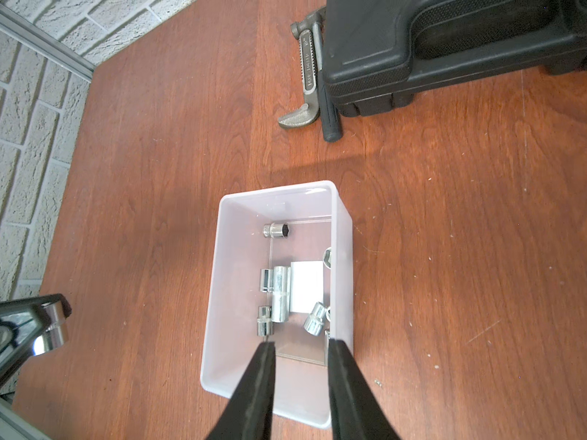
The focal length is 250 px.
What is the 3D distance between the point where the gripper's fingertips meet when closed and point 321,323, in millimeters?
127

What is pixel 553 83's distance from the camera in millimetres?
180

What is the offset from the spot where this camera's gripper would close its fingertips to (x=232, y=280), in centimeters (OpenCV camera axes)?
(-5.9, 0.1, 12.8)

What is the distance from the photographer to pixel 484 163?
0.633 feet

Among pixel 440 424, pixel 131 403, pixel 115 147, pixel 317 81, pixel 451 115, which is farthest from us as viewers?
pixel 115 147

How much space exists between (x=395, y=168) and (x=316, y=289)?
130 mm

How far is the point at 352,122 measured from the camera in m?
0.26

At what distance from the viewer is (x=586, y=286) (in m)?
0.15

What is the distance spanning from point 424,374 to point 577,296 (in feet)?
0.36

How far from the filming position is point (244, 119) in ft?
1.12

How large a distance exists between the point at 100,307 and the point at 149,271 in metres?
0.13

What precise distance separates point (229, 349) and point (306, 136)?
21.6cm

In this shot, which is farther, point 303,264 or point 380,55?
point 303,264

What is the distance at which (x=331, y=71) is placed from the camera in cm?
20.2

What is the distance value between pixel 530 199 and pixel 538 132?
5.0 centimetres

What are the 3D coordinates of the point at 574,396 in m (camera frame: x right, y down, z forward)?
(0.174, 0.102, 0.147)

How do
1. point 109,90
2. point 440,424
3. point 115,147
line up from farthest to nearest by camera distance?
point 109,90 > point 115,147 > point 440,424

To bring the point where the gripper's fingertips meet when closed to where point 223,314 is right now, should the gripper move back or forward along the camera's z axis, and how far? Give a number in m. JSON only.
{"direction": "forward", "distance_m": 0.117}

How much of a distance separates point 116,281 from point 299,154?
35.7cm

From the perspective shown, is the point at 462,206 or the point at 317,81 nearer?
the point at 462,206

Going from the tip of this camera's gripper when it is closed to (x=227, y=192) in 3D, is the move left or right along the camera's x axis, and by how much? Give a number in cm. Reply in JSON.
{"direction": "left", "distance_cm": 9.1}

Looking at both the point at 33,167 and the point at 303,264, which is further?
the point at 33,167

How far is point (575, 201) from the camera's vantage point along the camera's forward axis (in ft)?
0.54

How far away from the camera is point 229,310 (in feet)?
0.72

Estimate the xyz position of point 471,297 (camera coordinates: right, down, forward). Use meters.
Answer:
(0.133, 0.054, 0.180)

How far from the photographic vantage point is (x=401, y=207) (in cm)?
21.7

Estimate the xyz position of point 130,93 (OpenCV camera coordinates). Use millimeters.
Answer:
(-353, -256, 547)
